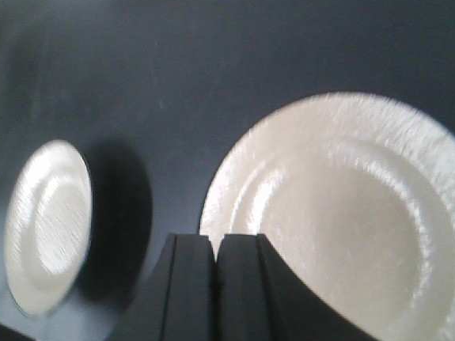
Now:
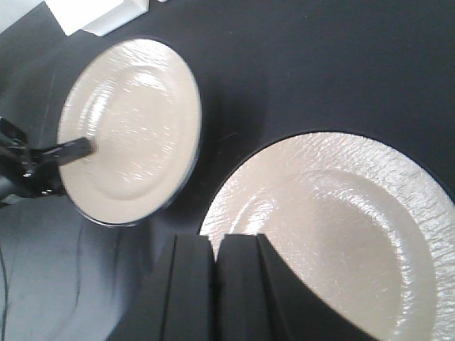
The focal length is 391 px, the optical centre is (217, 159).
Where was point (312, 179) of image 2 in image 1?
[326, 145]
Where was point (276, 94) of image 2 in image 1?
[286, 56]
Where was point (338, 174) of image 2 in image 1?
[354, 141]
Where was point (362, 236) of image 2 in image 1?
[378, 205]
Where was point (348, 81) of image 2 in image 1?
[366, 42]
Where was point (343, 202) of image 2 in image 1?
[359, 169]
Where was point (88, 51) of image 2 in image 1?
[83, 10]
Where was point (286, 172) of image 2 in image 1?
[296, 138]
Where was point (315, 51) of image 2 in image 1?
[330, 9]
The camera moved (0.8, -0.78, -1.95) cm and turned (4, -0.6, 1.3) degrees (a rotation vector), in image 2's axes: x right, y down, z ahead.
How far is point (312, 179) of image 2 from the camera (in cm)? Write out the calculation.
Match in image 1: (326, 145)
Lens distortion: small
Without the rotation = (326, 145) rotated by (-4, 0.6, -1.3) degrees = (330, 170)
Shift in x = 330 - 312 = 18 px
Pixels from centre = 330 - 217 = 113 px
Depth = (focal length * move right - pixels from centre * move ahead) / shift = (391 * 0.8 - 113 * (-1.95)) / 18 = (312.8 - (-220.35)) / 18 = 533.15 / 18 = 29.6 cm
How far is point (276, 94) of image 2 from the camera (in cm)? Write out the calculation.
Match in image 1: (286, 56)
Lens distortion: small
Without the rotation = (286, 56) rotated by (-4, 0.6, -1.3) degrees = (287, 83)
Shift in x = 287 - 276 = 11 px
Pixels from centre = 287 - 217 = 70 px
Depth = (focal length * move right - pixels from centre * move ahead) / shift = (391 * 0.8 - 70 * (-1.95)) / 11 = (312.8 - (-136.5)) / 11 = 449.3 / 11 = 40.8 cm
